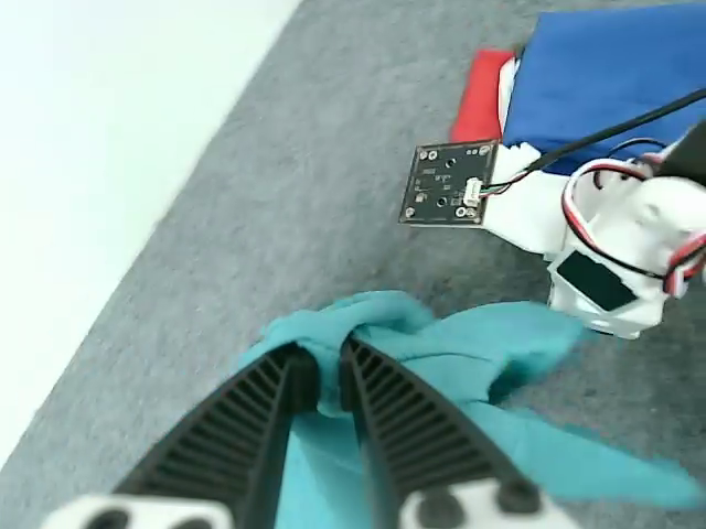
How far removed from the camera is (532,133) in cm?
31.1

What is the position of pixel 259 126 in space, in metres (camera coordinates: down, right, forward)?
(-0.146, -0.096, 0.519)

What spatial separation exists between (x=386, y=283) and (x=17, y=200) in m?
0.301

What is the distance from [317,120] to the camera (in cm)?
49.7

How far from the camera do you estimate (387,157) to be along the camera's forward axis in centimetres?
45.2

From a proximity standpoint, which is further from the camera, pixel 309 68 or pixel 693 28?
pixel 309 68

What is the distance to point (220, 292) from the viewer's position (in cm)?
45.1

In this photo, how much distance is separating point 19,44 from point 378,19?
1.087 feet

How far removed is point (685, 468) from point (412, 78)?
1.243ft

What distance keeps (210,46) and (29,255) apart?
0.257 meters

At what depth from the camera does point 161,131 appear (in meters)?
0.484

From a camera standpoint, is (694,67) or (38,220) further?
(38,220)

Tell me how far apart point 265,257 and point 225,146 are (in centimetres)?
14.9

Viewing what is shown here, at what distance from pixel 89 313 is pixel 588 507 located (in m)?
0.446

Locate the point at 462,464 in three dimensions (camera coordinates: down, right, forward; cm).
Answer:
(3.4, 1.9, 8.6)

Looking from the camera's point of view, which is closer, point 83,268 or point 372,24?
point 83,268

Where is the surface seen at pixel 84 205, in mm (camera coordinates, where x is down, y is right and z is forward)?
(-54, -237, 444)

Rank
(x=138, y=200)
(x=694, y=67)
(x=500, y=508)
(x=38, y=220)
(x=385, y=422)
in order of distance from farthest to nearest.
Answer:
(x=138, y=200) > (x=38, y=220) > (x=694, y=67) > (x=385, y=422) > (x=500, y=508)

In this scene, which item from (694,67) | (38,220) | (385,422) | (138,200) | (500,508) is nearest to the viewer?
(500,508)

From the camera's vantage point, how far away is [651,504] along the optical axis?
0.950 feet

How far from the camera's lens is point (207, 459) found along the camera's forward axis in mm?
88

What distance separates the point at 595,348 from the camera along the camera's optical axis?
0.335 meters

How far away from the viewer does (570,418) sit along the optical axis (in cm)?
32.4
